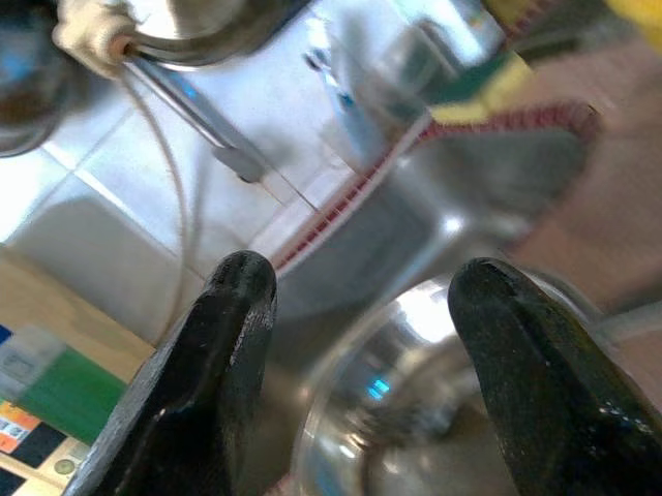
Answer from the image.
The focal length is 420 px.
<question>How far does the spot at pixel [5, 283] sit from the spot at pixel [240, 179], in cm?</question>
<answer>My estimate is 30.2 centimetres.</answer>
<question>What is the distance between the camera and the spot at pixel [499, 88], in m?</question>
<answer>0.402 metres, roughly.</answer>
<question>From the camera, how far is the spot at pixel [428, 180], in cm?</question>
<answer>54.5 centimetres.</answer>
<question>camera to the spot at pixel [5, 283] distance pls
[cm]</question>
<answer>Close to 45.2 centimetres.</answer>
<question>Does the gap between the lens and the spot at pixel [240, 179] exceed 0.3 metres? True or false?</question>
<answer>true</answer>
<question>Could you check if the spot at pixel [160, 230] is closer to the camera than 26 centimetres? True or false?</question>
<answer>false</answer>
